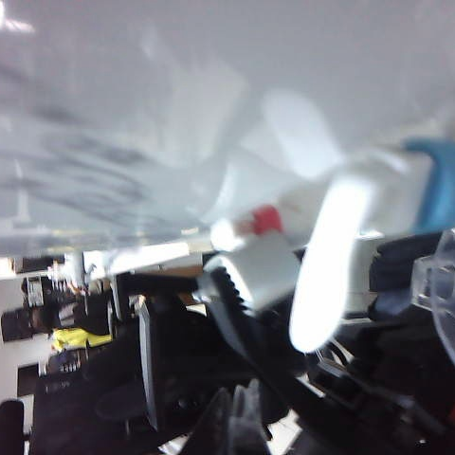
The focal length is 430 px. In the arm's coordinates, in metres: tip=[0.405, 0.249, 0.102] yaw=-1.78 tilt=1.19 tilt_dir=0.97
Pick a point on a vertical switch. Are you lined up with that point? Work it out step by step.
Vertical switch: at (326, 265)
Spot straight below the gripper: (350, 367)
Offset right in the picture ≈ -0.009 m
Offset up in the picture ≈ 0.024 m
Picture right, in the arm's axes = (cos(yaw), sin(yaw)) = (cos(-1.78), sin(-1.78)) = (-0.208, -0.978)
Picture up, in the arm's axes = (-sin(yaw), cos(yaw)) = (0.978, -0.208)
Move = offset right * picture right + offset up * picture up = -0.009 * (-0.208, -0.978) + 0.024 * (0.978, -0.208) = (0.025, 0.004) m
New position = tip + move = (0.405, 0.249) + (0.025, 0.004) = (0.430, 0.253) m
Length of the move = sqrt(0.025^2 + 0.004^2) = 0.025 m
Lined up (within 0.02 m)? 0.025 >= 0.02, so no
